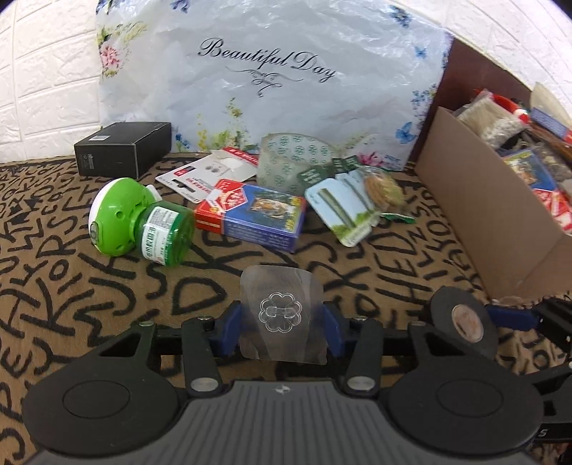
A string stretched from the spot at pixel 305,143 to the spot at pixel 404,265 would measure 18.5 centimeters.
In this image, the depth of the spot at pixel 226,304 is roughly 17.5 centimeters.
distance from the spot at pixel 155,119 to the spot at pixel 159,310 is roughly 28.3 centimeters
